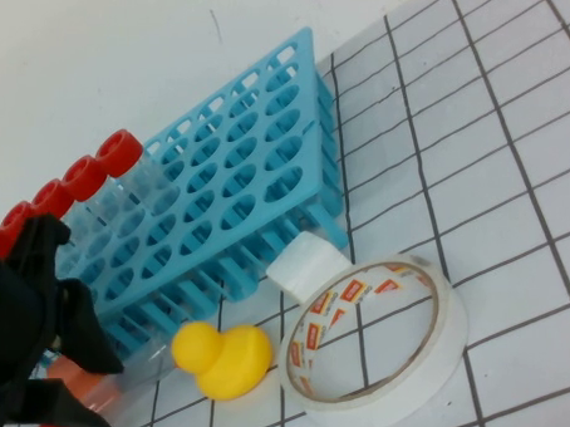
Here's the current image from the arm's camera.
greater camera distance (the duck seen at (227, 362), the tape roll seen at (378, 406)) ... the duck
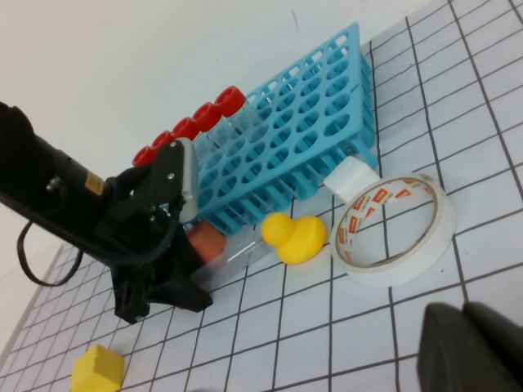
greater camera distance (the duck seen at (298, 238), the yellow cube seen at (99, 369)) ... the yellow cube
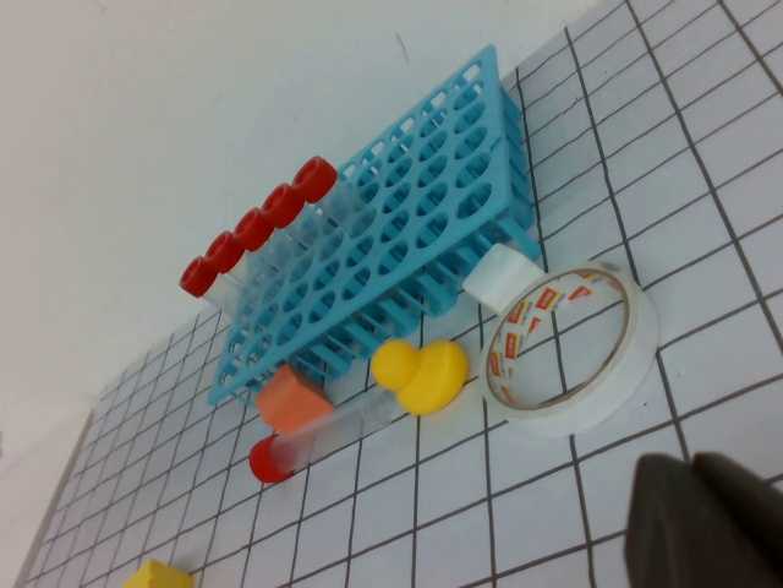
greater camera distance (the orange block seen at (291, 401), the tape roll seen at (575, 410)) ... the orange block
